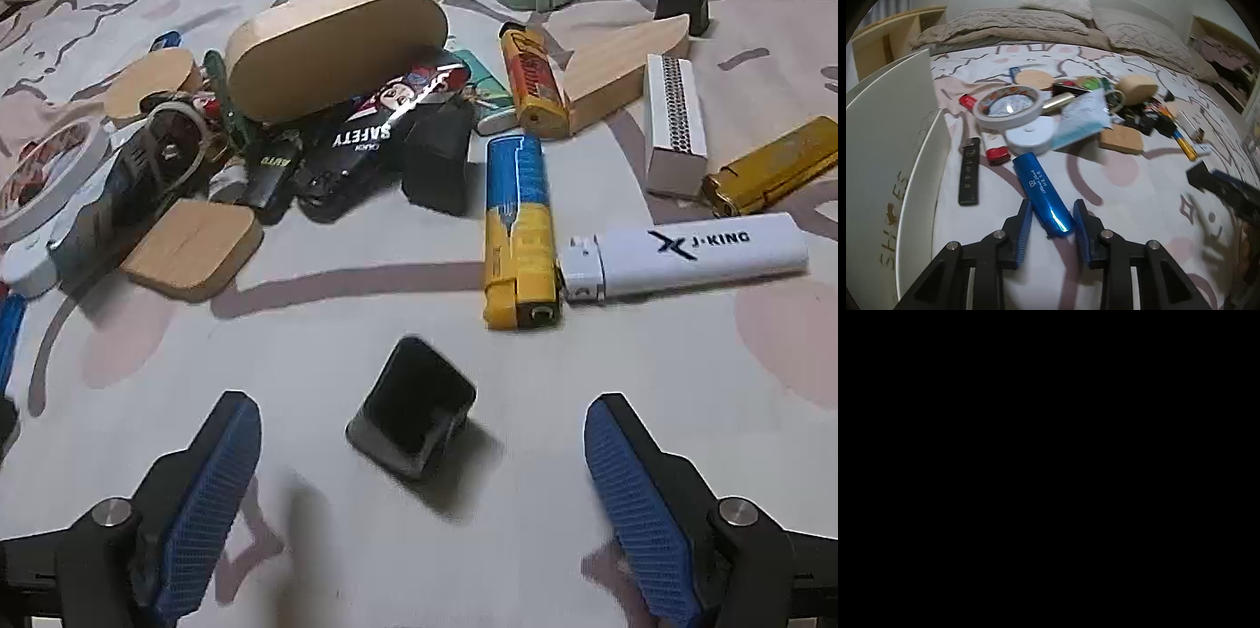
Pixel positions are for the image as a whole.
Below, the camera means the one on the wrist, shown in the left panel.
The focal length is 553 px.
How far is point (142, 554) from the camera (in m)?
0.064
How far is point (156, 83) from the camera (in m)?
0.300
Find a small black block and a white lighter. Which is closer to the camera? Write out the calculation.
Small black block: at (412, 410), depth: about 12.1 cm
White lighter: at (685, 258), depth: about 14.4 cm
Depths: 12.1 < 14.4
Closer to the camera: small black block
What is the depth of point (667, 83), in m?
0.182
